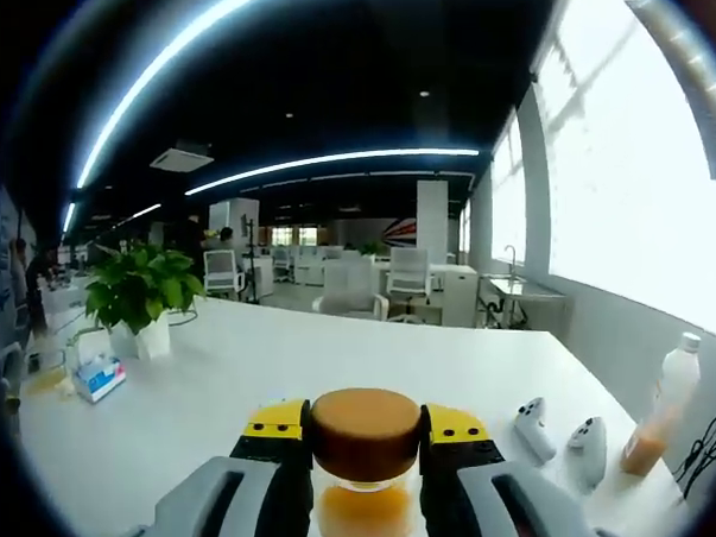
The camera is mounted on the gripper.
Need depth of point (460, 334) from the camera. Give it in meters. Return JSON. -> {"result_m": 0.790}
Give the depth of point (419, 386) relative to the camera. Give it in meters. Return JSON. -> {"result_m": 0.482}
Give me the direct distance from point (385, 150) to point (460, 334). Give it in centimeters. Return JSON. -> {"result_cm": 348.7}
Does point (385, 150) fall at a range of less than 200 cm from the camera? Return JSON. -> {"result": false}
